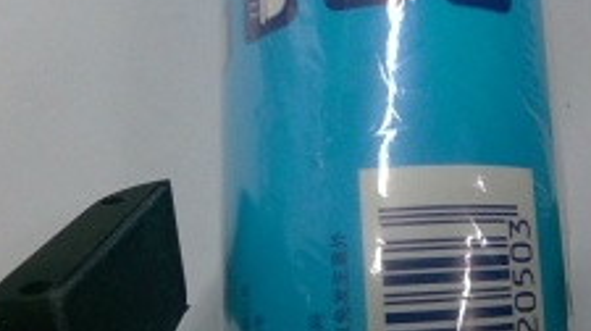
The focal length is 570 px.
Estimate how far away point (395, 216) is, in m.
0.072
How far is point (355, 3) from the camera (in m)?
0.076
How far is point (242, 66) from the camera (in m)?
0.085
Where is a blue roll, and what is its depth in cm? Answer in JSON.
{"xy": [397, 232], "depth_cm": 7.2}
